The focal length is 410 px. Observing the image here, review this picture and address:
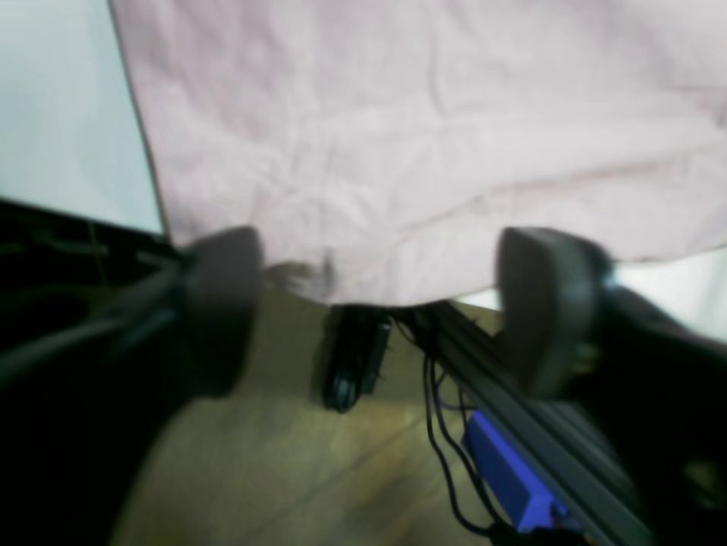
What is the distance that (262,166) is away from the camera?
0.181m

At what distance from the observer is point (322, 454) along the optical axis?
111.5 cm

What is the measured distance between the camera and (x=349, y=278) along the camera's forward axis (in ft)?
0.673

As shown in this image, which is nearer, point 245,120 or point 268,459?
point 245,120

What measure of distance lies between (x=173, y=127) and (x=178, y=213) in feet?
0.113

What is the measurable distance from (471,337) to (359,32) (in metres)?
0.400

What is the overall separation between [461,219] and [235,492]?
1.109 metres

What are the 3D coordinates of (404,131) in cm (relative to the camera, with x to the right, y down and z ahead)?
(1.9, -6.5, 19.0)

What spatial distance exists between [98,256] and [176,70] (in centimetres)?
79.5

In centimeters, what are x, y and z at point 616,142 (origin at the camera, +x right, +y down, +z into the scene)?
(13.7, -7.1, 21.7)

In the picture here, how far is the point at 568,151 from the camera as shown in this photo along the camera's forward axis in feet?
0.692

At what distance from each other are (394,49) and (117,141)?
4.73 inches

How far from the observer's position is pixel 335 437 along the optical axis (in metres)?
1.113

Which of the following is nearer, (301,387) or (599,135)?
(599,135)

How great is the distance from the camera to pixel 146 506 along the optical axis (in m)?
1.009

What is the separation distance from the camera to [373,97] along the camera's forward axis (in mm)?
183

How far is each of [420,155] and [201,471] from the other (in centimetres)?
108.2

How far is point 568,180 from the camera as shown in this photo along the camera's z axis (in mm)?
216

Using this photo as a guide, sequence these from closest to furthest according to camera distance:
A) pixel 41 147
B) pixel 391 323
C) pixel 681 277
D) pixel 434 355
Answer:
pixel 41 147 → pixel 681 277 → pixel 434 355 → pixel 391 323

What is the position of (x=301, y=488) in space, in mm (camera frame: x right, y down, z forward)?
(-167, 587, 1122)

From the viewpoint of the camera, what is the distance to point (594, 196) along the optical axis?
21.1 cm

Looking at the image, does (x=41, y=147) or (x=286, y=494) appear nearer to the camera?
(x=41, y=147)

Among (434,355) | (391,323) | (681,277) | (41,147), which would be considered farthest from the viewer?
(391,323)
